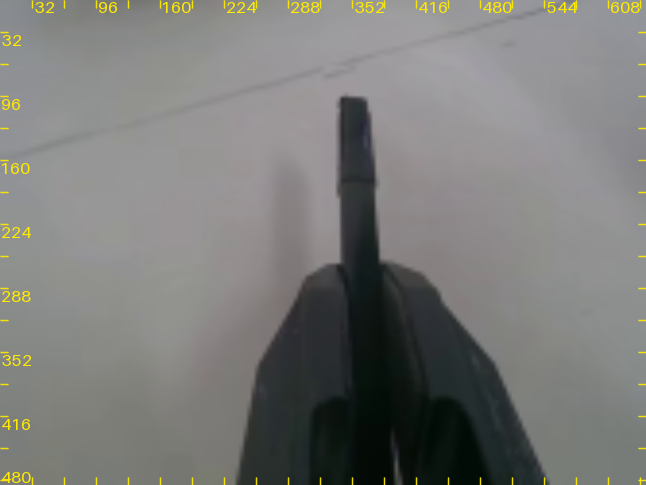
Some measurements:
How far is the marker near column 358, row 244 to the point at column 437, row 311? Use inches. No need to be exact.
1 inch
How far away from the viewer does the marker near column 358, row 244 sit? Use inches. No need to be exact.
4 inches
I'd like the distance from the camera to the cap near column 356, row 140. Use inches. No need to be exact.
4 inches
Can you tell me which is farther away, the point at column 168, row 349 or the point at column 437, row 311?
the point at column 168, row 349
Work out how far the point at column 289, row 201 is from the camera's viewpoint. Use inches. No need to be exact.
6 inches
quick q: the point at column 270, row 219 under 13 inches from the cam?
yes
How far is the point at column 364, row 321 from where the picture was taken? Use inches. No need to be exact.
3 inches
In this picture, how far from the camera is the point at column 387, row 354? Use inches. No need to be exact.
3 inches
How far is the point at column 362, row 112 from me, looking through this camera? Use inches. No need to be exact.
5 inches
